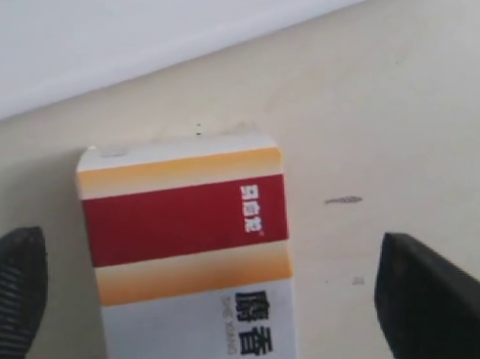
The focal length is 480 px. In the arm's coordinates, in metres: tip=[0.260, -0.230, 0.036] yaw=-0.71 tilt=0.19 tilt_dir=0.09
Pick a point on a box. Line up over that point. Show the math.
Box: at (186, 217)
Where the gripper would land: (210, 232)
Offset right in the image ~ -0.007 m
Offset up in the image ~ 0.005 m
Image right, in the arm's axes = (cos(yaw), sin(yaw)) = (cos(-0.71), sin(-0.71)) = (0.758, -0.652)
Image up, in the arm's axes = (-sin(yaw), cos(yaw)) = (0.652, 0.758)
Move = offset right * image right + offset up * image up = -0.007 * (0.758, -0.652) + 0.005 * (0.652, 0.758) = (-0.002, 0.008) m
Goal = tip + move = (0.260, -0.230) + (-0.002, 0.008) = (0.258, -0.222) m
Length of the move = sqrt((-0.002)**2 + 0.008**2) = 0.008 m
Lined up to begin with (within 0.02 m)? 0.008 < 0.02, so yes
